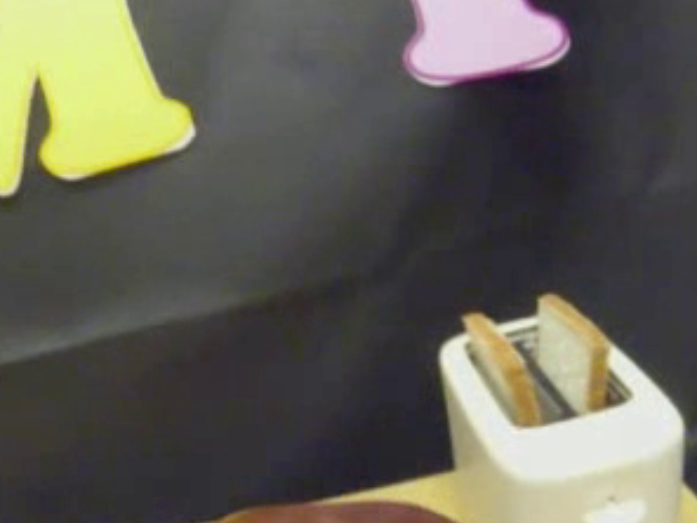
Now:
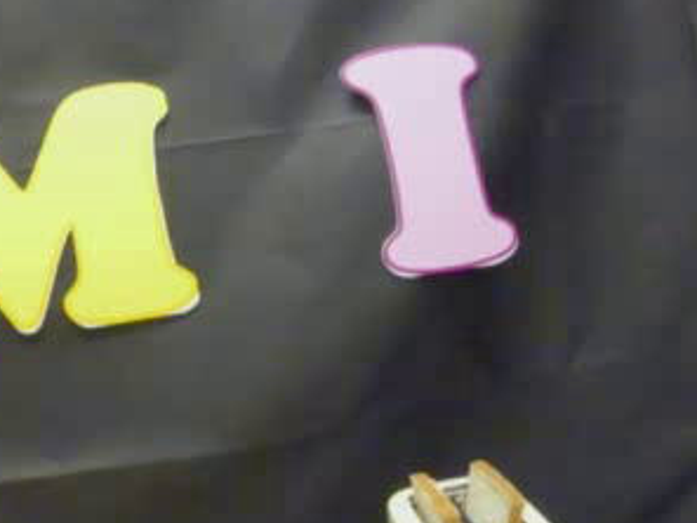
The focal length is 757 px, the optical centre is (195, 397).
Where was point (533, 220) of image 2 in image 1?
[584, 21]
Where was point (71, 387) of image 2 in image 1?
[63, 250]
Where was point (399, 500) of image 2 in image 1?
[452, 350]
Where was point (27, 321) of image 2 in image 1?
[2, 181]
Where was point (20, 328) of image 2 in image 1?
out of view
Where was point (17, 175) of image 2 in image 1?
out of view
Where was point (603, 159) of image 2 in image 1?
out of view
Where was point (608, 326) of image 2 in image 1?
[687, 142]
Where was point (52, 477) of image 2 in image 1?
[55, 357]
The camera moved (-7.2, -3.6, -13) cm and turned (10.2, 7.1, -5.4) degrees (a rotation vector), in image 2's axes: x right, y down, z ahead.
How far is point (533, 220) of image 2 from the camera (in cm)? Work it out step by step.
Match in image 1: (584, 21)
Lens distortion: too large to triangulate
Estimated depth ≈ 85.2 cm
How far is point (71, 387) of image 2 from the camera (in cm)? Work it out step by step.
Match in image 1: (63, 250)
Lens distortion: too large to triangulate
Estimated depth ≈ 86.6 cm
